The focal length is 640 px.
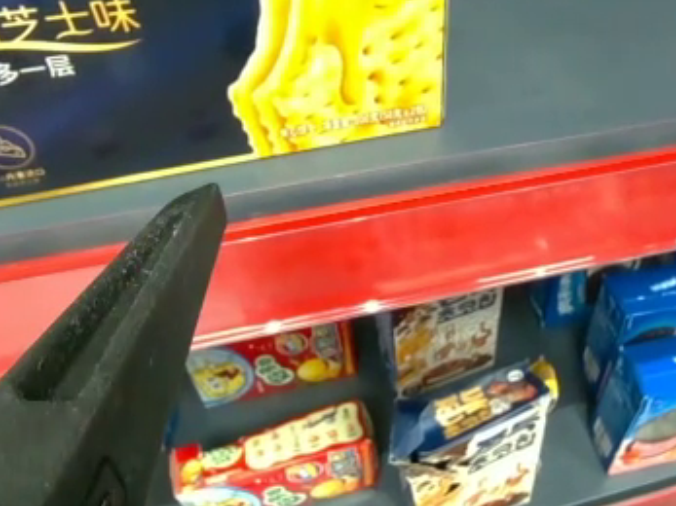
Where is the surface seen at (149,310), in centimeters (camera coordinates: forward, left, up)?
(9.9, 2.7, -0.8)

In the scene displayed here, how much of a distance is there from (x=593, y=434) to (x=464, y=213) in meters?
0.43

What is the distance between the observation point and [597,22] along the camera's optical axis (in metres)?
0.27

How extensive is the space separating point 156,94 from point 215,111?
0.02m

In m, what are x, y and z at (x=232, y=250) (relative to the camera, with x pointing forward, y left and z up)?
(0.205, 0.031, 0.001)

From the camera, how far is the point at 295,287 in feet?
0.70

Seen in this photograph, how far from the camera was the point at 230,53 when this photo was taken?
194 millimetres

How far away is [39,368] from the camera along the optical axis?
0.294ft

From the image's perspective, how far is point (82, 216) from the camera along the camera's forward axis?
212 millimetres

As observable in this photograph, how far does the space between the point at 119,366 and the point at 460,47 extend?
0.705ft

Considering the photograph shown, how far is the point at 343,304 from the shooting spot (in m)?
0.22

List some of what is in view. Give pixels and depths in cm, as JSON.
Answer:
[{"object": "dark blue cracker box", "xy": [149, 22], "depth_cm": 18.4}, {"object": "red lip", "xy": [579, 197], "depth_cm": 21.1}]

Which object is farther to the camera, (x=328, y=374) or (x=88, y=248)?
(x=328, y=374)

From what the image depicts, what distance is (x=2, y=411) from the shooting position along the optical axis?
0.276 feet

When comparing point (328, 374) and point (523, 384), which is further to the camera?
point (328, 374)

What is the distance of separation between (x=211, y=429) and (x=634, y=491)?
1.229 ft

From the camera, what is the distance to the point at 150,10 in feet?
0.60

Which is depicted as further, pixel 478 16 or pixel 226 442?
pixel 226 442
